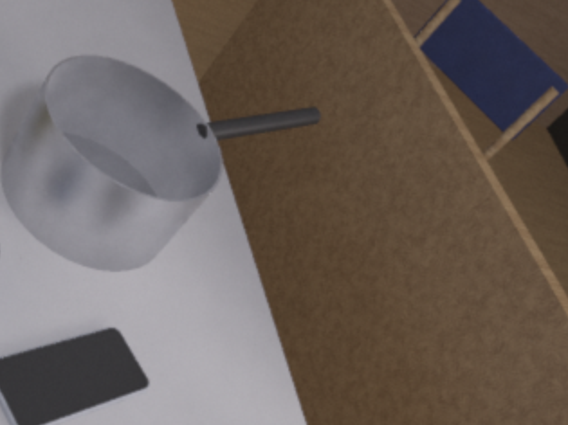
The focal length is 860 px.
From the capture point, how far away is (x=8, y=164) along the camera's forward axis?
32.84 inches

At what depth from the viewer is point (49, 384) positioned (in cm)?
71.2

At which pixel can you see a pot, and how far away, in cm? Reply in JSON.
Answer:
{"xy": [127, 148], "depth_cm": 97.3}

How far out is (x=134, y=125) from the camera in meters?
0.955

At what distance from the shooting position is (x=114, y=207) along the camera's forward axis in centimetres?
78.4

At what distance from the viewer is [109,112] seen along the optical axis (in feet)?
3.099

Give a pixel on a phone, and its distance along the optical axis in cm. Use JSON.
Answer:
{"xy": [65, 380], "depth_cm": 72.4}

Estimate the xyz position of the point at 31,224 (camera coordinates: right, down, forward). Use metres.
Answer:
(-0.246, 0.011, 0.816)

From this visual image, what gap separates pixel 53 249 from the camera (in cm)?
82.2

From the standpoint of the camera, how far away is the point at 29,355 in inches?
28.28

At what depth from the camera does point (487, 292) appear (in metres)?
0.954
